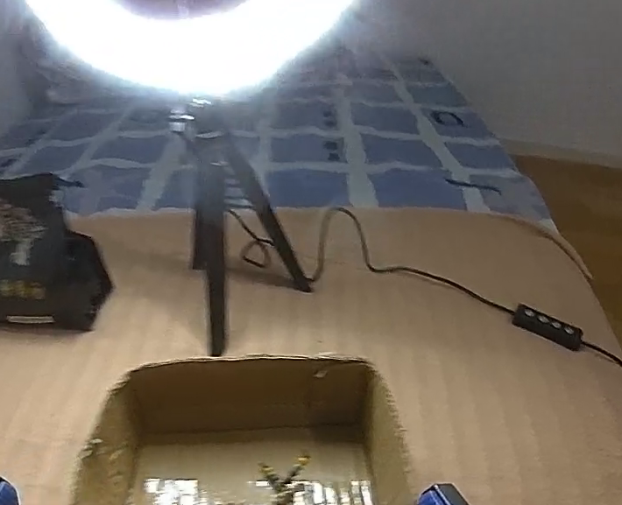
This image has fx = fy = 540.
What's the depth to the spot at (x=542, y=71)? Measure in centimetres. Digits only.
159.9
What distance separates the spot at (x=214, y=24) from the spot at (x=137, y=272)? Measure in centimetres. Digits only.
28.4
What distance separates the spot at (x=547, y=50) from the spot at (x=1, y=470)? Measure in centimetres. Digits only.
179.7
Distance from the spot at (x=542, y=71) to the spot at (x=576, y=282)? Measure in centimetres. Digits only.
131.7
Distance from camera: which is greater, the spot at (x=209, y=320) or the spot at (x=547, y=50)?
spot at (x=547, y=50)
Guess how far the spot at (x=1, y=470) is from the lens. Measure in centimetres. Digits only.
31.9
